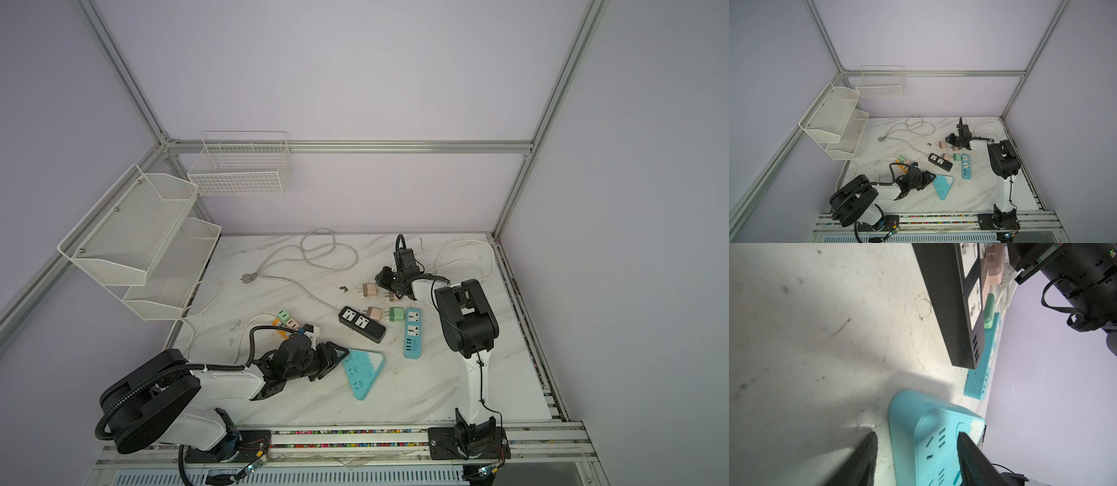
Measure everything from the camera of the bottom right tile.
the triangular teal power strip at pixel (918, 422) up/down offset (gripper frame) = Up by 0.8 in
